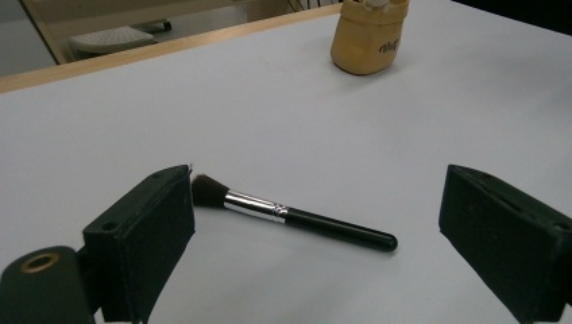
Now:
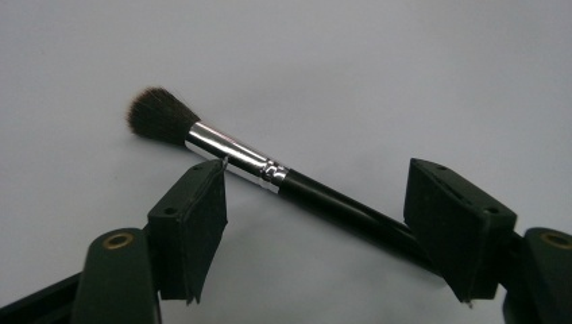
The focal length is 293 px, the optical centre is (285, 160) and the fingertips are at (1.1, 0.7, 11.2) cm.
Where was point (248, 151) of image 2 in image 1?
[262, 201]
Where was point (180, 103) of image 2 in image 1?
[216, 181]
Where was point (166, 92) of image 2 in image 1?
[207, 176]
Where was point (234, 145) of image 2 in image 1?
[253, 199]
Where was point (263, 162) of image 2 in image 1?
[273, 206]
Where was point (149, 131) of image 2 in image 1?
[200, 201]
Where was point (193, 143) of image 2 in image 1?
[229, 203]
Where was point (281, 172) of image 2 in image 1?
[284, 209]
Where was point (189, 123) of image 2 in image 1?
[224, 191]
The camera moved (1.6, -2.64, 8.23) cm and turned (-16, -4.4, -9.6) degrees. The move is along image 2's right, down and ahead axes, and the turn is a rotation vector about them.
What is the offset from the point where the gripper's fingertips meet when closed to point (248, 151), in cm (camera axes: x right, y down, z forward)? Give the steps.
In image 1: (262, 201)
Lens distortion: small
Corrected for the turn = (262, 201) rotated by (16, 4.4, 9.6) degrees = (285, 116)
Shift in x = 285 - 248 = 37 px
Pixels from centre = 285 - 285 = 0 px
Depth = (focal length · move right - pixels from centre · move ahead) / shift = (293 · 1.6 - 0 · 8.23) / 37 = (468.8 - 0) / 37 = 468.8 / 37 = 12.7 cm
Right of the camera = (x - centre x) · depth / focal length = (248 - 285) · 12.7 / 293 = -1.6 cm
Down from the camera = (y - centre y) · depth / focal length = (151 - 160) · 12.7 / 293 = -0.4 cm
From the fingertips = (right, down, depth) - fingertips = (-1.6, -0.4, 12.7) - (1.1, 0.7, 11.2) = (-2.7, -1.1, 1.5) cm
Between the fingers? no
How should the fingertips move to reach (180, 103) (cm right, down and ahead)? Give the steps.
In image 1: (216, 181)
Lens distortion: small
Corrected for the turn = (216, 181) rotated by (16, 4.4, 9.6) degrees = (242, 89)
Shift in x = 242 - 180 = 62 px
Pixels from centre = 242 - 285 = -43 px
Depth = (focal length · move right - pixels from centre · move ahead) / shift = (293 · 1.6 - (-43) · 8.23) / 62 = (468.8 - (-353.89)) / 62 = 822.69 / 62 = 13.3 cm
Right of the camera = (x - centre x) · depth / focal length = (180 - 285) · 13.3 / 293 = -4.8 cm
Down from the camera = (y - centre y) · depth / focal length = (103 - 160) · 13.3 / 293 = -2.6 cm
From the fingertips = (right, down, depth) - fingertips = (-4.8, -2.6, 13.3) - (1.1, 0.7, 11.2) = (-5.9, -3.3, 2.1) cm
Between the fingers? no
